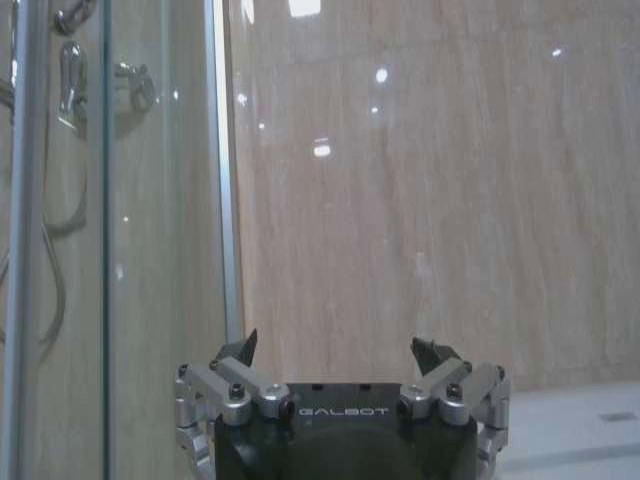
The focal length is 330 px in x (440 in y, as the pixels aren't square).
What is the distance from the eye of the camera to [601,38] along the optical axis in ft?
2.310

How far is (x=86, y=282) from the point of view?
0.300 metres

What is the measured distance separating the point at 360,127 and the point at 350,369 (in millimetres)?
395

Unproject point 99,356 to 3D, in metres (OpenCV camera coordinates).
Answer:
(-0.206, 0.077, 0.298)

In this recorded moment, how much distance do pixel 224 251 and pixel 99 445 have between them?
0.386 m

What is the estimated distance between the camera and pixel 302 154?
0.719 metres

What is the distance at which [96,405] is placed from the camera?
0.288 m

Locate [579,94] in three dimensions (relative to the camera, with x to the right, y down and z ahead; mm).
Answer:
(567, -248, 689)

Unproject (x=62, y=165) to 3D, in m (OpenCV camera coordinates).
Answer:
(-0.247, -0.058, 0.305)

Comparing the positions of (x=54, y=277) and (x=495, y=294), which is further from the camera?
(x=495, y=294)

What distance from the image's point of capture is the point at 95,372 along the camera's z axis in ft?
0.959

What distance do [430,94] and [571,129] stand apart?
0.302 meters

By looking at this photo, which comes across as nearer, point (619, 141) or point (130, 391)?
point (130, 391)

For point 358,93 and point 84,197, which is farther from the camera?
point 358,93

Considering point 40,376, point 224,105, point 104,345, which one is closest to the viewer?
point 40,376

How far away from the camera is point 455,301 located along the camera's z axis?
634 mm

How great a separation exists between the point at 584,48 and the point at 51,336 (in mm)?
1006

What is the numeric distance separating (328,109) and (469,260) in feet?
1.289

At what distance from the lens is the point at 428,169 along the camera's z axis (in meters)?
0.696

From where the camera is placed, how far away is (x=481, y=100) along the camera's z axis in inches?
28.09

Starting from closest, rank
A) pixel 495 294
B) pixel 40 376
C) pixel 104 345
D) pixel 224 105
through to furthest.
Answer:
pixel 40 376 < pixel 104 345 < pixel 495 294 < pixel 224 105

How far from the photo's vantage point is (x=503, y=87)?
2.340ft

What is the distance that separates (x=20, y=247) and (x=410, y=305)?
57.5 centimetres
